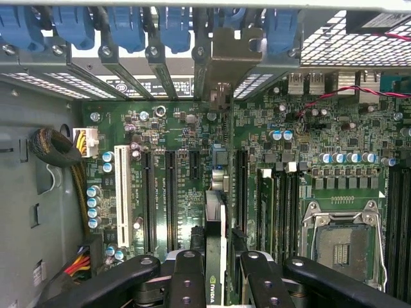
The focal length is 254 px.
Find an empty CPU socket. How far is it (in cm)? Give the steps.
Pixel: (340, 247)
Opposite edges: (314, 249), (373, 253)
Apparent size = √((373 - 314)² + (253 - 249)²) = 59 px
True size ≈ 5.8 cm
Distance from the camera = focal length · true size / apparent size = 254 · 5.8 / 59 = 25.0 cm
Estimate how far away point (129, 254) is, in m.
0.224
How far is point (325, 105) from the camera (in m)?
0.222
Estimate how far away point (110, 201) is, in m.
0.220
